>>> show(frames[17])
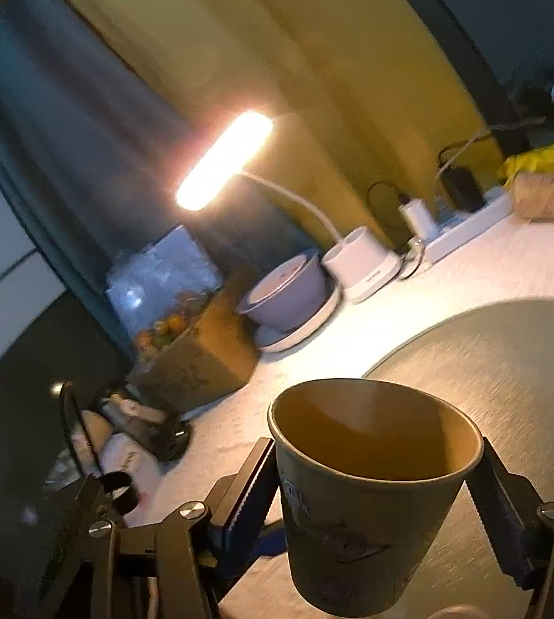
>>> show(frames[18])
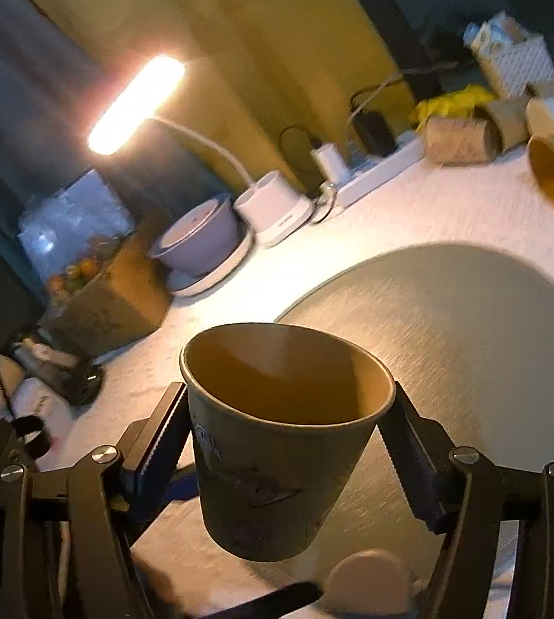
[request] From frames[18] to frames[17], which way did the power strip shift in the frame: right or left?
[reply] right
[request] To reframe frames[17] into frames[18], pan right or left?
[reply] right
